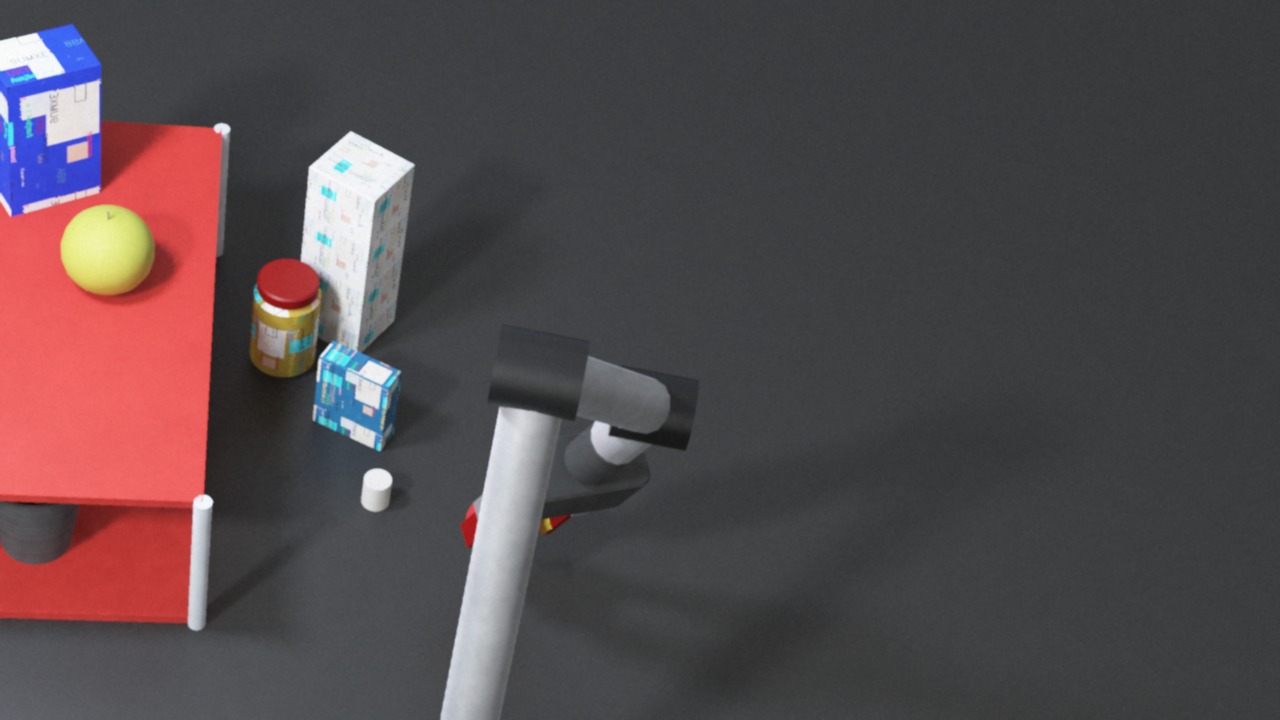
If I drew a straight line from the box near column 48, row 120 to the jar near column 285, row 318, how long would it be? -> The direct distance between the box near column 48, row 120 and the jar near column 285, row 318 works out to 0.30 m.
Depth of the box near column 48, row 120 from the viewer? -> From the viewpoint of this photo, the box near column 48, row 120 is 2.09 m away.
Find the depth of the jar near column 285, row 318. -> The distance between the camera and the jar near column 285, row 318 comes out to 2.22 m.
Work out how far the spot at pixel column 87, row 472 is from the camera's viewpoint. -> The z-distance from the camera to the spot at pixel column 87, row 472 is 1.95 m.
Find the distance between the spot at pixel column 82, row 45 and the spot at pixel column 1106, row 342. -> The spot at pixel column 82, row 45 and the spot at pixel column 1106, row 342 sit about 1.15 m from each other.
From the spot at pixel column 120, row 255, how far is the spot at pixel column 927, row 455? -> The actual distance between the spot at pixel column 120, row 255 and the spot at pixel column 927, row 455 is close to 0.85 m.
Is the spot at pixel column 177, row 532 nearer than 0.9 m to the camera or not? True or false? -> false
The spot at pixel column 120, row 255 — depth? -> The distance between the camera and the spot at pixel column 120, row 255 comes out to 2.04 m.
